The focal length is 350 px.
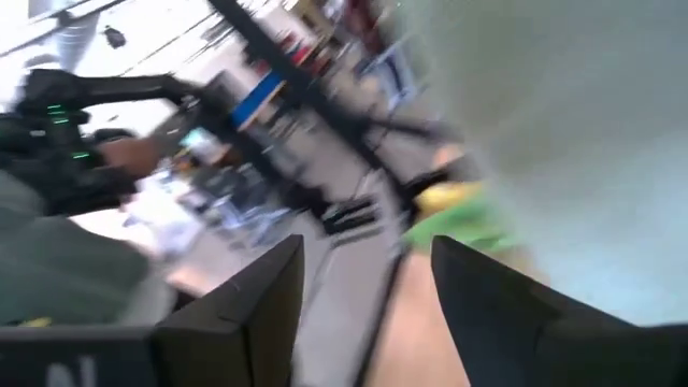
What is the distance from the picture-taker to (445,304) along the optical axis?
95 millimetres

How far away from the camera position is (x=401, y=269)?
1.882 feet

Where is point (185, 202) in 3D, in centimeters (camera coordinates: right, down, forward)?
(-168.6, 11.9, 376.4)

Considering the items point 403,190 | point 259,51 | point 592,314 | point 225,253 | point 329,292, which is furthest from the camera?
point 225,253

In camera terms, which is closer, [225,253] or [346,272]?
[346,272]

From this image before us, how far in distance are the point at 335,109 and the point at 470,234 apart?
0.958ft

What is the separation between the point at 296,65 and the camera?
0.56 metres

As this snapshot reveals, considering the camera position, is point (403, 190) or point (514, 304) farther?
point (403, 190)

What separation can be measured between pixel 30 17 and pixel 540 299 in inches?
190.39

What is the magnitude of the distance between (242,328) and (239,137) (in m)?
0.69

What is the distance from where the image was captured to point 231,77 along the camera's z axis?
16.596 ft

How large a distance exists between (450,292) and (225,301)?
58 millimetres

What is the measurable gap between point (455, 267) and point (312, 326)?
237.6 centimetres

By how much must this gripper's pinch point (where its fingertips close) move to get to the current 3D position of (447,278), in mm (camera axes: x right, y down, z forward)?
(18, 5, -15)

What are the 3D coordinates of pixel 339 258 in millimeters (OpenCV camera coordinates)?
(-17, 509, 2665)

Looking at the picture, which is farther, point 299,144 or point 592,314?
point 299,144

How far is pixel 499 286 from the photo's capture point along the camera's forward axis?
2.82 inches

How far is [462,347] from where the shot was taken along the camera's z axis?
86 millimetres

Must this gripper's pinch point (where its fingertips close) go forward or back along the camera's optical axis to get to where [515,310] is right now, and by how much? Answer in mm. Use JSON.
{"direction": "back", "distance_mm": 44}

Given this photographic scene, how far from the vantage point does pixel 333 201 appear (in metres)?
0.84

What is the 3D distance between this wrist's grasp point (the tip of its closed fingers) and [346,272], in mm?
2399

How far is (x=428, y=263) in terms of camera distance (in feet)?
1.75

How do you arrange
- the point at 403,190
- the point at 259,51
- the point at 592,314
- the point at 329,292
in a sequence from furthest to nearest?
the point at 329,292 → the point at 403,190 → the point at 259,51 → the point at 592,314

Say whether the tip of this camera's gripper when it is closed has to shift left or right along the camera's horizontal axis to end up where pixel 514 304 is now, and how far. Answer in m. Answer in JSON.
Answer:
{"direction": "right", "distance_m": 0.022}

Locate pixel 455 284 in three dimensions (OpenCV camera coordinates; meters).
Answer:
(0.029, 0.024, 0.089)

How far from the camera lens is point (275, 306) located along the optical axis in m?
0.07
